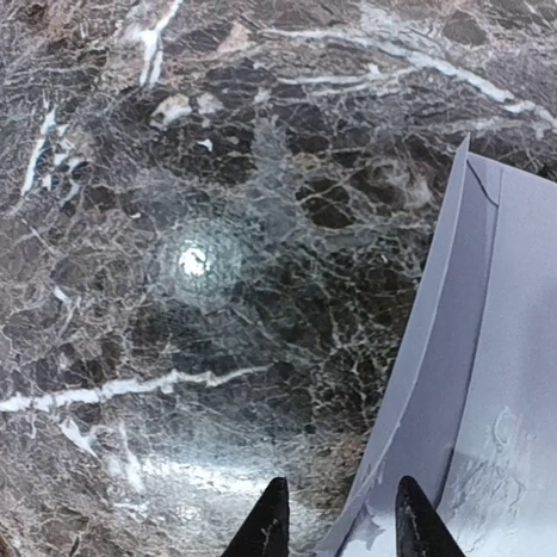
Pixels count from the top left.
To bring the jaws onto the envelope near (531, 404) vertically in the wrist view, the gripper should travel 0.004m up.
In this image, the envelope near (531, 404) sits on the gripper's right.
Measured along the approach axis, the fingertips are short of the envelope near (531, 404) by 0.027m.
